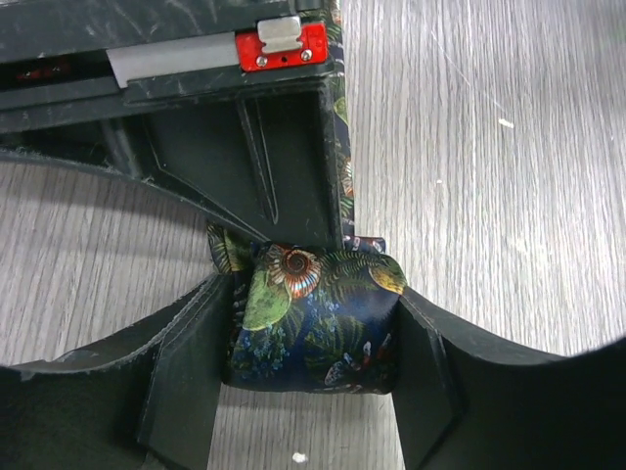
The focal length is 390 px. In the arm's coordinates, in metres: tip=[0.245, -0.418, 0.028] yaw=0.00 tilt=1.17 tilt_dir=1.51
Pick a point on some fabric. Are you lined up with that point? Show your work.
Fabric: at (316, 328)
Where the gripper would land if it went straight down: (305, 284)
Error right in the picture ≈ 0.000 m
Error up in the picture ≈ -0.018 m
Picture right, in the arm's axes = (cos(yaw), sin(yaw)) = (cos(0.00), sin(0.00)) = (1.000, 0.000)
Picture up, in the arm's axes = (-sin(yaw), cos(yaw)) = (0.000, 1.000)
Move = error right * picture right + error up * picture up = 0.000 * (1.000, 0.000) + (-0.018) * (0.000, 1.000) = (0.000, -0.018) m
Target = tip + move = (0.245, -0.418) + (0.000, -0.018) = (0.245, -0.436) m
Distance to move = sqrt(0.000^2 + (-0.018)^2) = 0.018 m
Lined up (within 0.02 m)? 0.018 < 0.02, so yes
